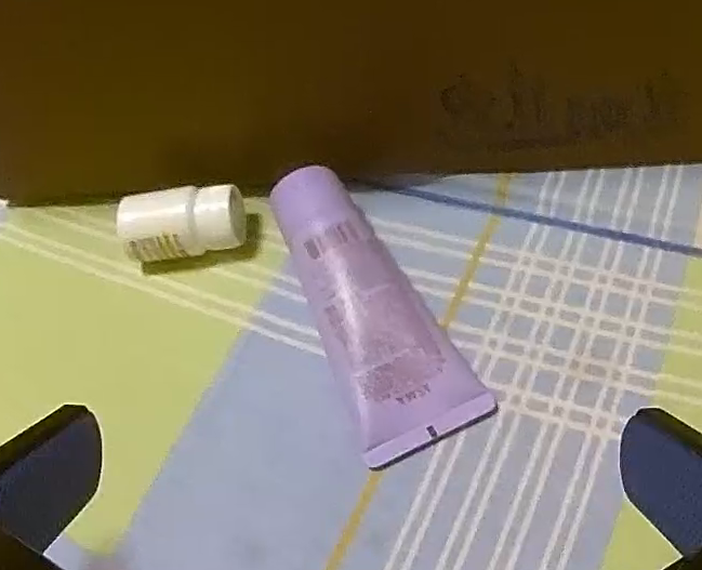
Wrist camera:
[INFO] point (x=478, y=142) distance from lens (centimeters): 28.8
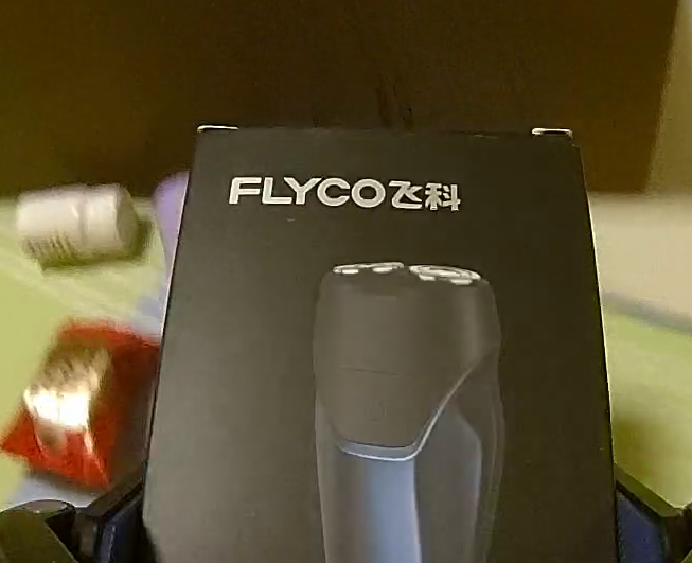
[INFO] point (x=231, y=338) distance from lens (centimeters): 11.2
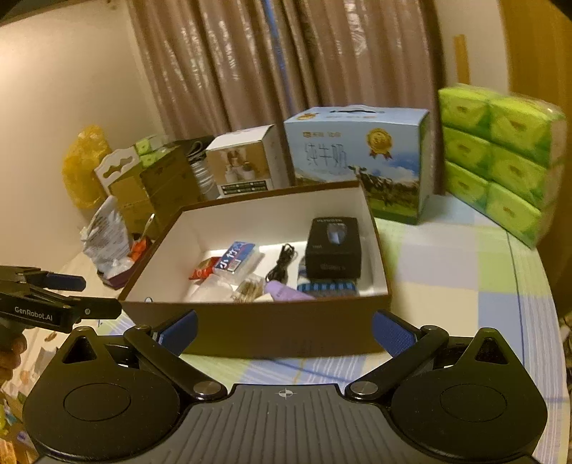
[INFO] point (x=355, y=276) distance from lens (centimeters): 36.1
